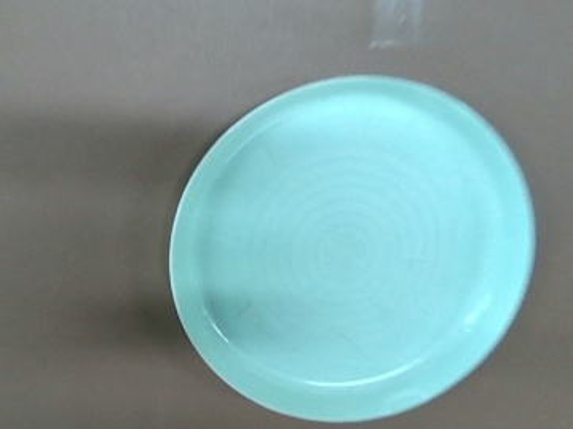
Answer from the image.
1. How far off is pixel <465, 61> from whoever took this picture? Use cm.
roughly 31.9cm
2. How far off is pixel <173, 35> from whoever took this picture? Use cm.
roughly 29.6cm
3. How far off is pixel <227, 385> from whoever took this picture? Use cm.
roughly 34.5cm
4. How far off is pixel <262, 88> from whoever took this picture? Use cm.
roughly 30.9cm
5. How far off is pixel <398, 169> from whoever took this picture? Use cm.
roughly 32.7cm
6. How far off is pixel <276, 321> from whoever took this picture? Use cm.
roughly 33.9cm
